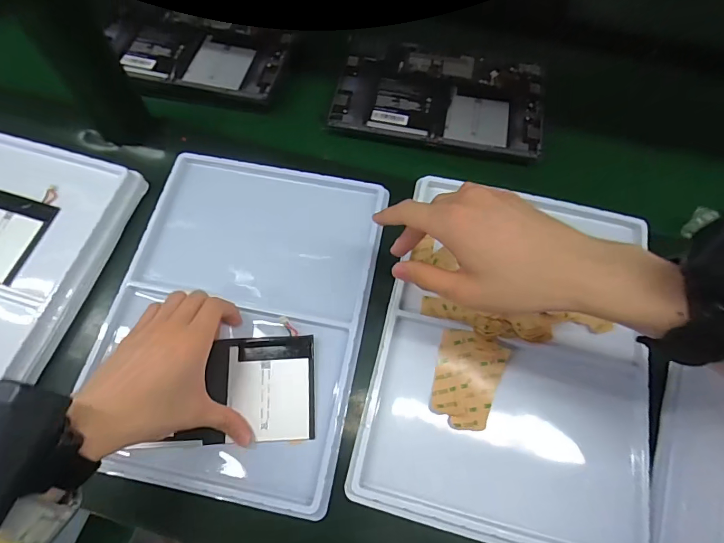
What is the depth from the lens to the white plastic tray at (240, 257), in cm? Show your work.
Edges: (259, 163), (192, 493)
True size across the line of sight ≈ 33.2 cm
Size in the image = √((259 − 192)² + (493 − 163)²) = 337 px
Focal length ≈ 410 px
Distance = focal length × true size / size in the image = 410 × 33.2 / 337 = 40.4 cm
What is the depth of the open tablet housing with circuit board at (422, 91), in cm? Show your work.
Edges: (339, 80), (542, 115)
True size across the line of sight ≈ 26.0 cm
Size in the image = √((542 − 339)² + (115 − 80)²) = 206 px
Distance = focal length × true size / size in the image = 410 × 26.0 / 206 = 51.7 cm
